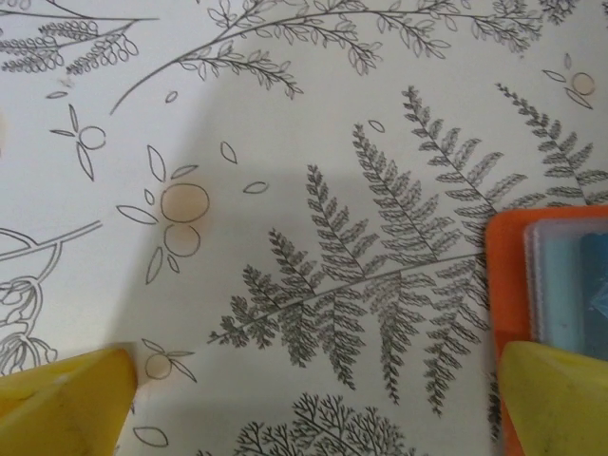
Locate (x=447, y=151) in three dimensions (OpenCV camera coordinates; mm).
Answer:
(41, -23, 108)

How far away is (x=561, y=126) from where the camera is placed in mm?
113

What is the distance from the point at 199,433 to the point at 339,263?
0.190 feet

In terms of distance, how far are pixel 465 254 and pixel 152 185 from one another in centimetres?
9.0

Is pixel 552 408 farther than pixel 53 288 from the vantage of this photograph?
No

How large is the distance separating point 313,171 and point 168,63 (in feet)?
0.17

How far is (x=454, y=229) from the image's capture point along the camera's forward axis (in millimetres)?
107

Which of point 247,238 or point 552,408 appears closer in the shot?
point 552,408

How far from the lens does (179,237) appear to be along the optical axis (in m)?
0.10

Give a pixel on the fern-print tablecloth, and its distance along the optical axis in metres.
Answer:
[285, 190], 0.103 metres

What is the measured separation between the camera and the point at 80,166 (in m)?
0.10

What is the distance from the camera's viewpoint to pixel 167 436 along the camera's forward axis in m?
0.10

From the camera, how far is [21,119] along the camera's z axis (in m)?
0.10

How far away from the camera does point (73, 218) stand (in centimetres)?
9.7

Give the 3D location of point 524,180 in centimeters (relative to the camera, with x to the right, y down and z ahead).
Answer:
(6.5, -1.5, 11.0)

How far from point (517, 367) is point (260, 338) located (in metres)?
0.06

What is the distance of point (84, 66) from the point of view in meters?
0.10
